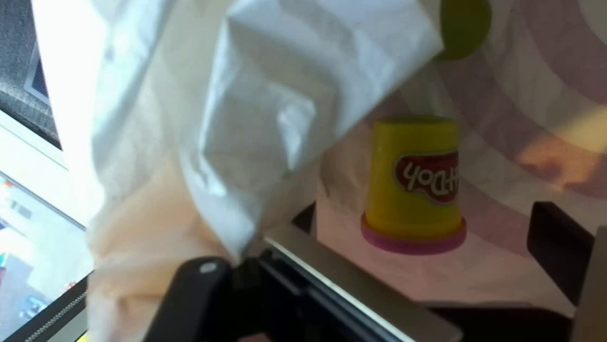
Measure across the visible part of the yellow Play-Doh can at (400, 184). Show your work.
Actual span ≈ 3.9 cm
Opposite edges: (369, 184), (458, 184)
Apparent span = 458 − 369 = 89 px
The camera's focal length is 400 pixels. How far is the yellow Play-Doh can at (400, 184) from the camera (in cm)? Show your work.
Distance from the camera = focal length × actual span / apparent span = 400 × 3.9 / 89 = 17.5 cm
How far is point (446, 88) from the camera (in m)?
0.192
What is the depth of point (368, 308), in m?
0.082
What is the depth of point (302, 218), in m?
0.142
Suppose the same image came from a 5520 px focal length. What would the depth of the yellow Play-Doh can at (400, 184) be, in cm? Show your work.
Distance from the camera = focal length × actual span / apparent span = 5520 × 3.9 / 89 = 241.9 cm
